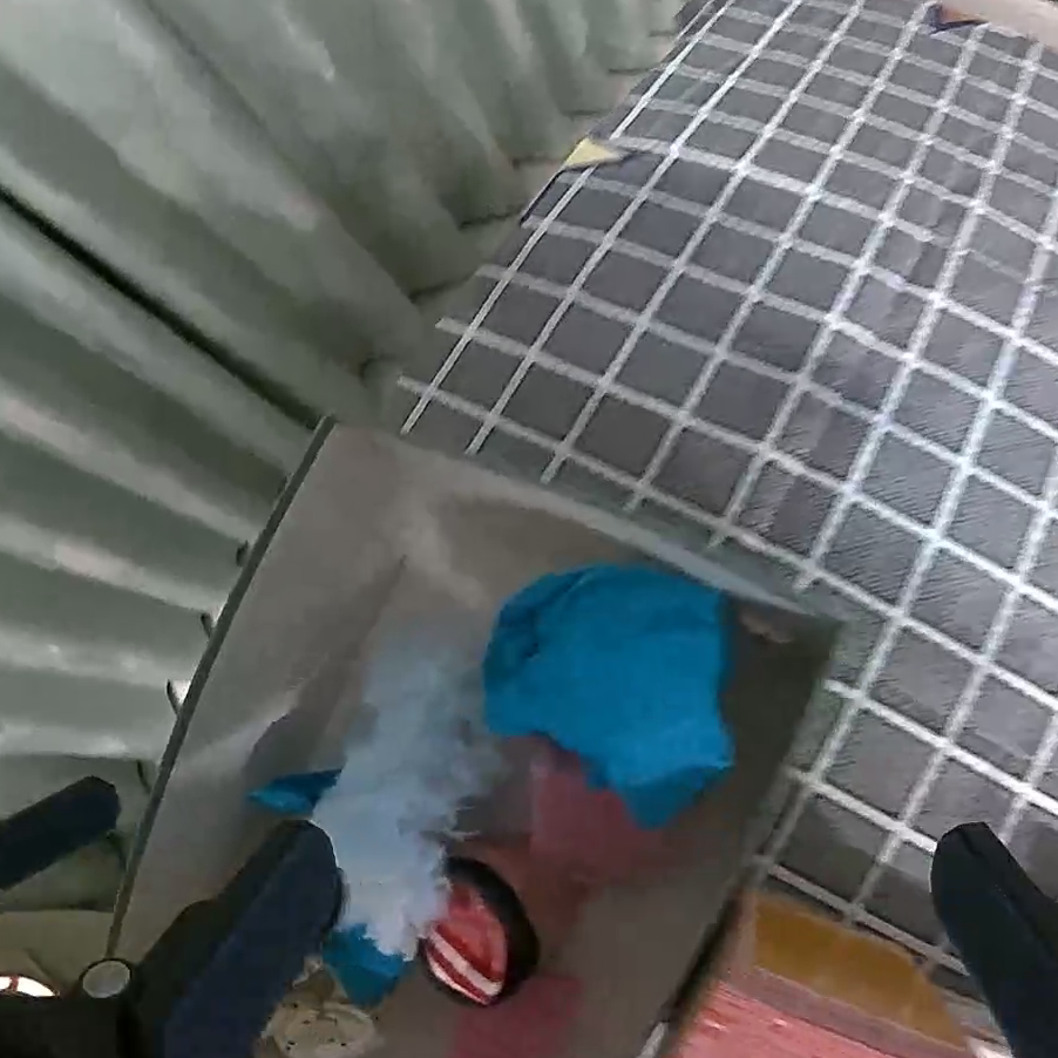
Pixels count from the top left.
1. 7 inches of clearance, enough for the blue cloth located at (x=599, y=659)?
yes
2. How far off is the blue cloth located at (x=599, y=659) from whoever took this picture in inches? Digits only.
8.0
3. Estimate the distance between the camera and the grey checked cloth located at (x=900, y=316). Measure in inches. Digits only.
12.4
